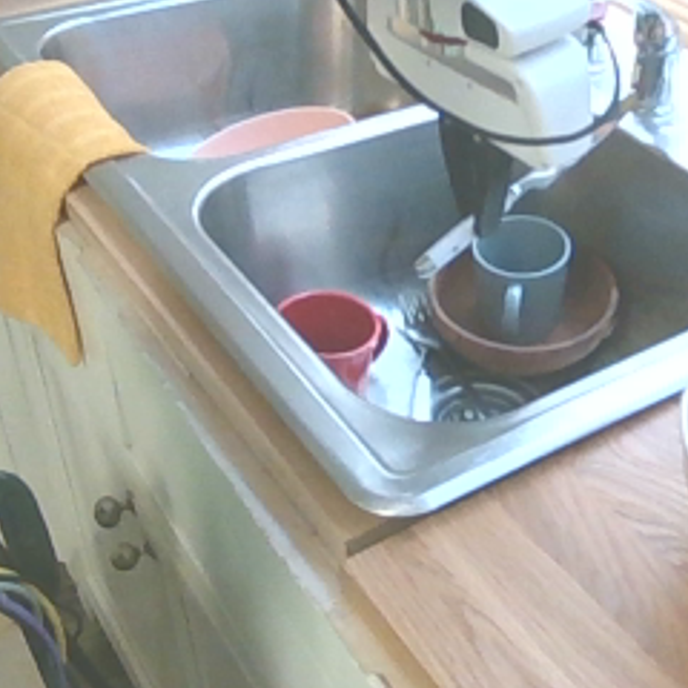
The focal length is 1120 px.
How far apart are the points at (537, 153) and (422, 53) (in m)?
0.121
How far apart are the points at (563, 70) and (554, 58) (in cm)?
0.8
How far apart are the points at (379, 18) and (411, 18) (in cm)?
9.3
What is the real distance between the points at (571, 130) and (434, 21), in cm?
10.6
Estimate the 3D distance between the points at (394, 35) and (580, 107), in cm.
16.4
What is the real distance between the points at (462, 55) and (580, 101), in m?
0.088
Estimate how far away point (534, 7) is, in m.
0.648
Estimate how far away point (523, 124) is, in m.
0.687
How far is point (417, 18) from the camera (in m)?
0.687
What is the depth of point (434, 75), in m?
0.751
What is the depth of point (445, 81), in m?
0.742
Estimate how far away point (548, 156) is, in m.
0.680
